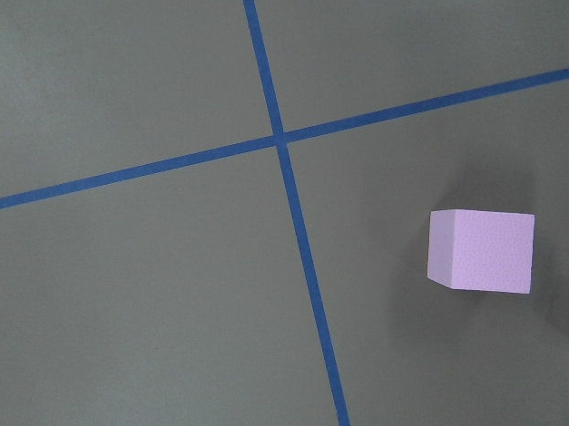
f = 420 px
**Which has the larger depth value, the light pink block at <482, 251> or the point at <160, 54>?**
The point at <160, 54>.

**Estimate the distance between the camera and the point at <11, 22>.**
391 mm.

**distance the point at <496, 22> and the point at <457, 91>**
72 mm.

**How far is the point at <117, 330> from me, looking through this camera?**
389 mm.

**Estimate the true distance between the point at <329, 319> and the light pink block at <482, 251>.**
145 mm.

**What's the depth to the point at <457, 91>?**
383 mm.

